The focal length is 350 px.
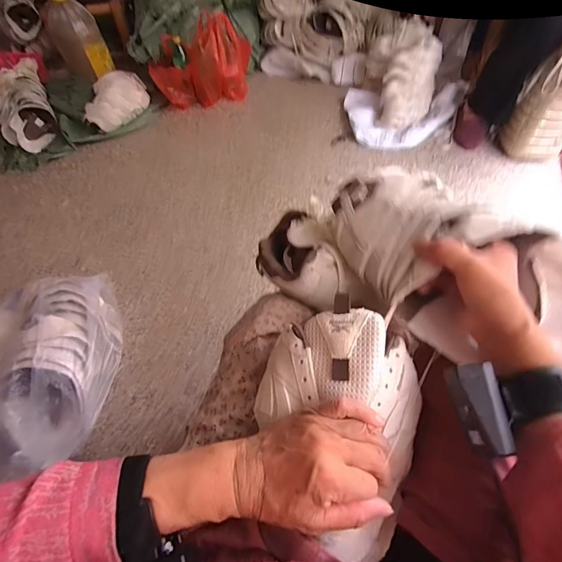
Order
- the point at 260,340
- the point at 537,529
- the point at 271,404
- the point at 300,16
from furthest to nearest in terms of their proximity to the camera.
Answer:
the point at 300,16, the point at 260,340, the point at 271,404, the point at 537,529

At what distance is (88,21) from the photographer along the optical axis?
146.9cm

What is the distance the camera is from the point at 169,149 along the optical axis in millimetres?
1358

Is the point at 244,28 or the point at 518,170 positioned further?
the point at 244,28

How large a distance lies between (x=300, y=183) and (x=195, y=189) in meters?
0.36

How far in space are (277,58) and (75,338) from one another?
1.50m

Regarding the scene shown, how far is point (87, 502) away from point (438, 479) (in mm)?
280

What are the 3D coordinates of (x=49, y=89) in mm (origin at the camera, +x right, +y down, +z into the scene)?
(-1064, -879, 1636)

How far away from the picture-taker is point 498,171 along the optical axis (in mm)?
1214

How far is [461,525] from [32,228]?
1312 mm

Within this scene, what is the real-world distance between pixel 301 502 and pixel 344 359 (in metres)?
0.11

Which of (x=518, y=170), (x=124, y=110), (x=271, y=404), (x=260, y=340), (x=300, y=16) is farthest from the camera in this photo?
(x=300, y=16)

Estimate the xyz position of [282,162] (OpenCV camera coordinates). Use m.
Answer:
(0.004, -0.434, 1.300)

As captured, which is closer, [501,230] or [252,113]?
[501,230]

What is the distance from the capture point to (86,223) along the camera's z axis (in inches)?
45.21

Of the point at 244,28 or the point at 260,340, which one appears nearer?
the point at 260,340

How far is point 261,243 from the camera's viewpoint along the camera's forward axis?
1.557 feet

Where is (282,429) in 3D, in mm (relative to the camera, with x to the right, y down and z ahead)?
(1, 124, 296)

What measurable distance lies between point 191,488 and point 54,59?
2137mm

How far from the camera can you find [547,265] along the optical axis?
1.198ft

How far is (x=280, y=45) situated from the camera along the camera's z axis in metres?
1.68

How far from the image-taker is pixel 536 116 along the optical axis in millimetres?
1109

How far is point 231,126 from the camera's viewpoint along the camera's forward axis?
1441 mm
